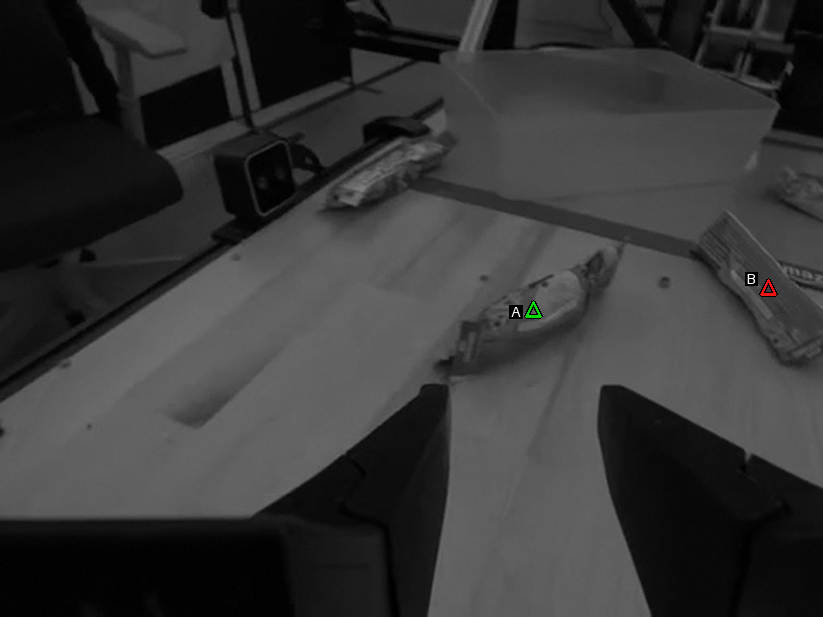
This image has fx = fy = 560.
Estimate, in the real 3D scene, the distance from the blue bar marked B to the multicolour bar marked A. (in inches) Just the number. 5.9
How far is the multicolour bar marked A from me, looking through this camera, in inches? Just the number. 11.5
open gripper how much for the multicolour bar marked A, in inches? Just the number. 1.2
